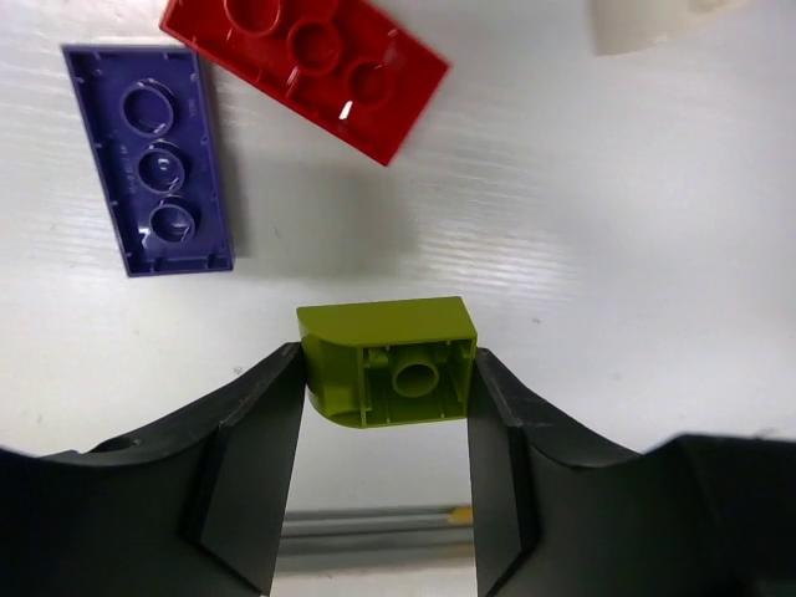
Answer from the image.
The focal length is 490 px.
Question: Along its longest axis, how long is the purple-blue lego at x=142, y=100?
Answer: 2.5 in

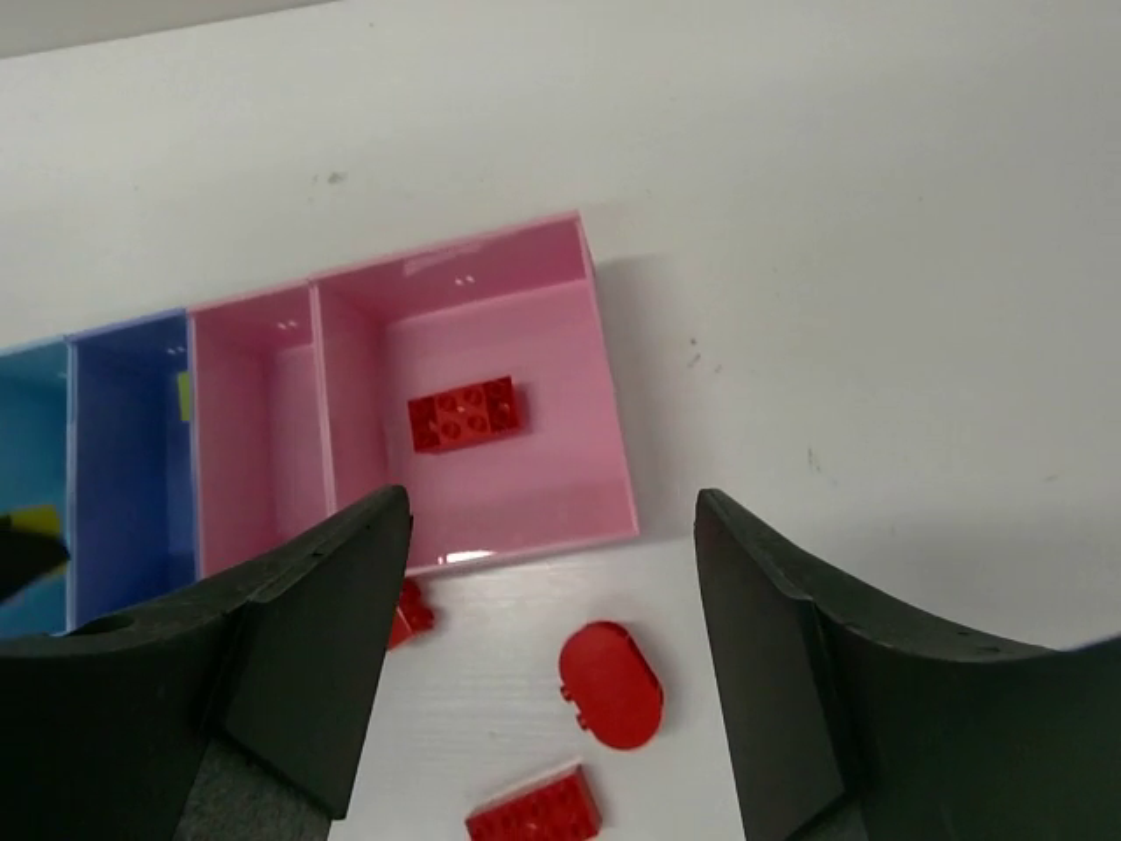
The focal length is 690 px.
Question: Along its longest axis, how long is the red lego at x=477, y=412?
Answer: 2.5 in

